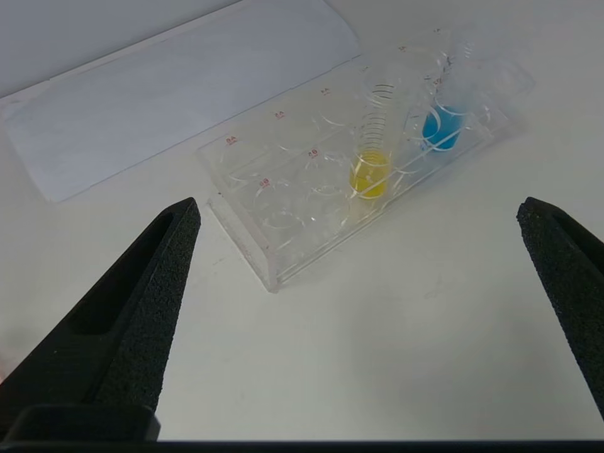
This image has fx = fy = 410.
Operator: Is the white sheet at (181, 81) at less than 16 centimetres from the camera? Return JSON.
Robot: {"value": false}
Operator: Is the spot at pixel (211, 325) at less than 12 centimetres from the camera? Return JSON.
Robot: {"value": false}
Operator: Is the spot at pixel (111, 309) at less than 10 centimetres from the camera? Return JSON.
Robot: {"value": true}
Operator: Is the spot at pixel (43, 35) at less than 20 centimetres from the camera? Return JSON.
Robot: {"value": false}
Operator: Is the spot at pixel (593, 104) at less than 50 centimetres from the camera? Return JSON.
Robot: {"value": true}
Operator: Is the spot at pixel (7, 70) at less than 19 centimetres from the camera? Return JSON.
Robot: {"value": false}
